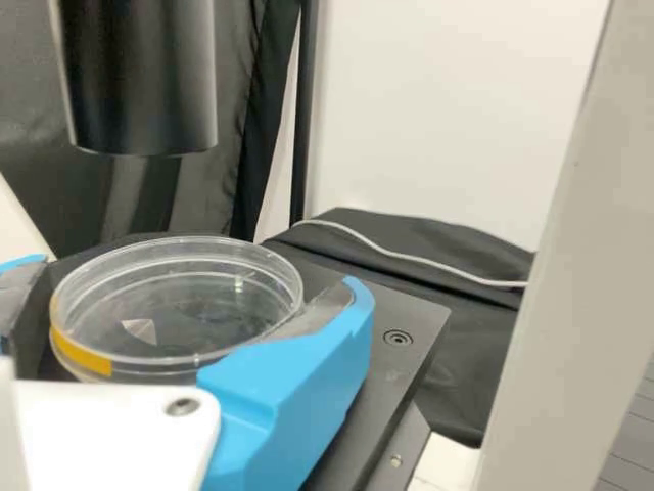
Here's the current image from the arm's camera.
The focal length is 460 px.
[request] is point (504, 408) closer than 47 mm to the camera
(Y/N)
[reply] N
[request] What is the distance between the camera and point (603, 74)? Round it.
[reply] around 7 cm
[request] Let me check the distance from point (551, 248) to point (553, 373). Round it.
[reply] around 3 cm
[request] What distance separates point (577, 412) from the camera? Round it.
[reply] around 10 cm
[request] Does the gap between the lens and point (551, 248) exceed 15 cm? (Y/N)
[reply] N
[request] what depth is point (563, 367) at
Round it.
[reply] around 9 cm
